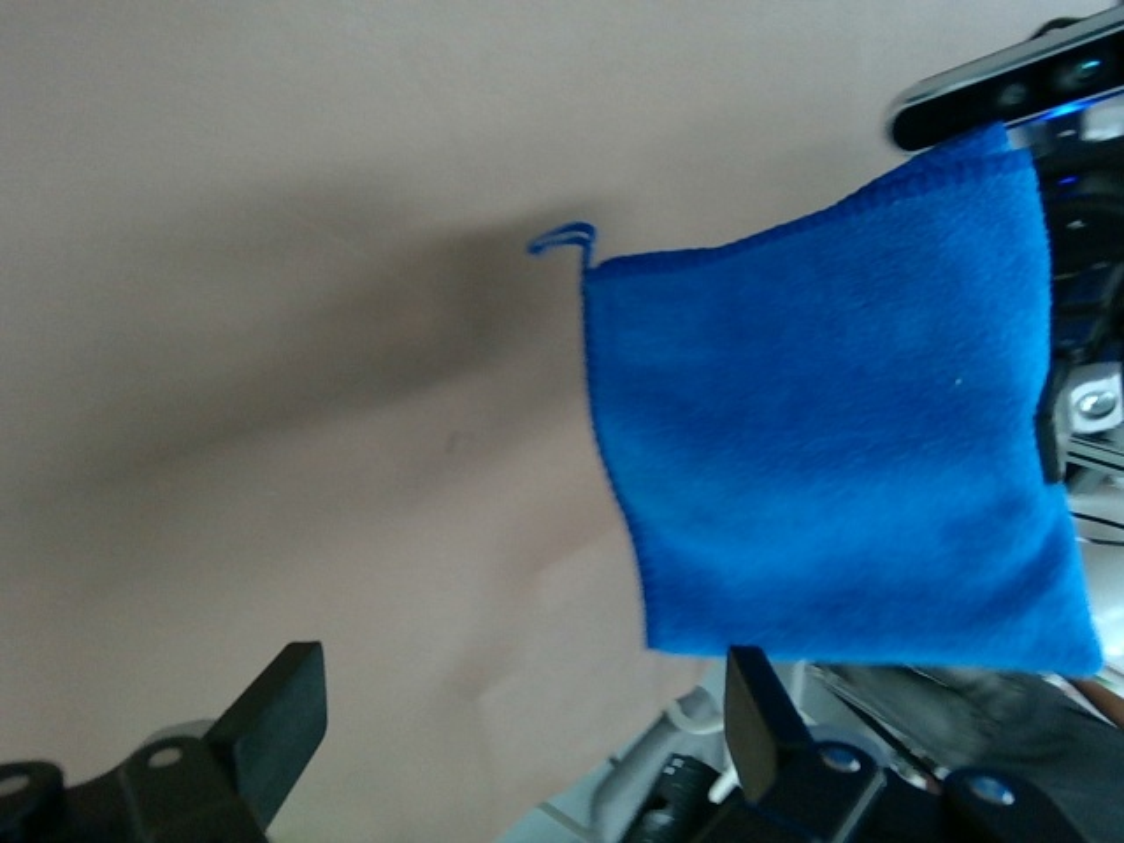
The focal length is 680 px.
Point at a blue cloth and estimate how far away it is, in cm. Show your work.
Position in the image: (817, 387)
Edge pixels: (786, 225), (887, 663)
Apparent size = sqrt((887 - 786)**2 + (663 - 225)**2) = 449 px
Actual size ~ 16.6 cm
Distance from the camera = focal length * actual size / apparent size = 680 * 16.6 / 449 = 25.1 cm
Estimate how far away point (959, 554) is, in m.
0.236
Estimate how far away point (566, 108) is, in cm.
53.6
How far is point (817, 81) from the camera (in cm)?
72.5
